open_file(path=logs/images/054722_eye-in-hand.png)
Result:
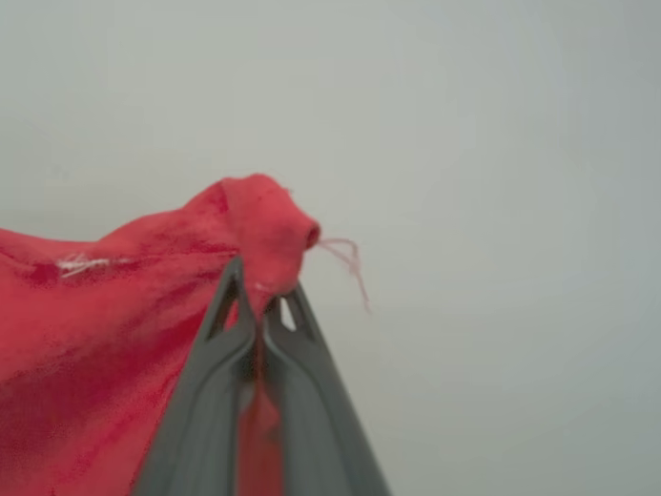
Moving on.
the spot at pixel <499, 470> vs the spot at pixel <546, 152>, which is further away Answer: the spot at pixel <499, 470>
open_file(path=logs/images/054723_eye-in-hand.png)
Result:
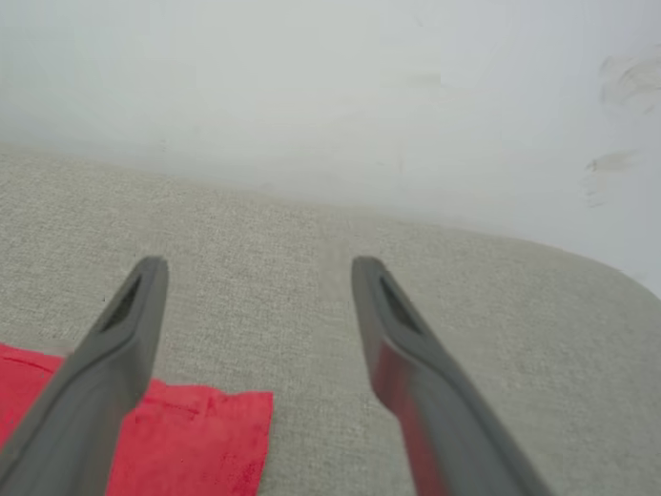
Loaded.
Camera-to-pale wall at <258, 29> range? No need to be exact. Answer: roughly 44 centimetres
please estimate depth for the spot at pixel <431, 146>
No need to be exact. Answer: roughly 51 centimetres
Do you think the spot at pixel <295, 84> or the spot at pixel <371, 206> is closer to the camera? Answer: the spot at pixel <295, 84>
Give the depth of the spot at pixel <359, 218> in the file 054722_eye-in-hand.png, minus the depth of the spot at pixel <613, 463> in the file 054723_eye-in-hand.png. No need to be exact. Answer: 17 centimetres
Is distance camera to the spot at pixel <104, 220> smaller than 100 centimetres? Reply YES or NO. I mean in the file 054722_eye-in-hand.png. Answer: YES
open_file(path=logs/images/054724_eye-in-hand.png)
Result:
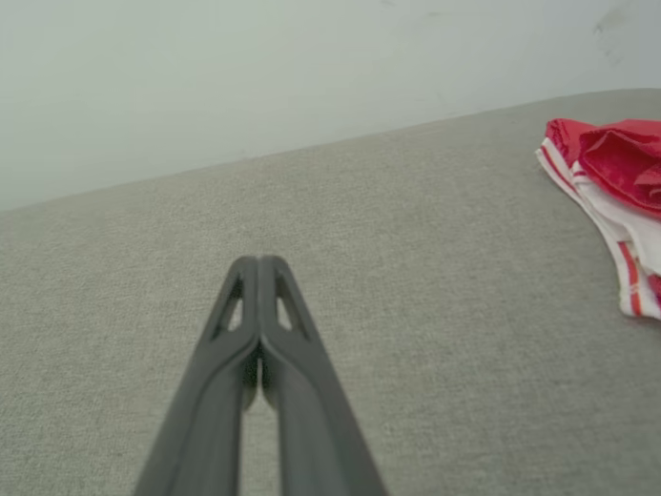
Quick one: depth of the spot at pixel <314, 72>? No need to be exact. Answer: roughly 60 centimetres
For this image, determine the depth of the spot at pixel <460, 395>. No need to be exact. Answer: roughly 21 centimetres
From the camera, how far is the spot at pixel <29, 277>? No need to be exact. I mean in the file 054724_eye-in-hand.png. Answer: roughly 34 centimetres
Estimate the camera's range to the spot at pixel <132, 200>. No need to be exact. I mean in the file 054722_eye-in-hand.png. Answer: roughly 48 centimetres
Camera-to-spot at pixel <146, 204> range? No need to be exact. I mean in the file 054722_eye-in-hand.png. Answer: roughly 47 centimetres
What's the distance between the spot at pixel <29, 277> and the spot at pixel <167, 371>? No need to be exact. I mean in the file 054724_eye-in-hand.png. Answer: roughly 19 centimetres
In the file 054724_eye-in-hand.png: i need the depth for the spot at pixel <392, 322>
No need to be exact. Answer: roughly 25 centimetres
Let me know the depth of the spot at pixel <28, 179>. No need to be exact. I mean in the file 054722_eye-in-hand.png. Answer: roughly 50 centimetres
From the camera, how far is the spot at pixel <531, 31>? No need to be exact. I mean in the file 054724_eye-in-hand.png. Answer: roughly 59 centimetres
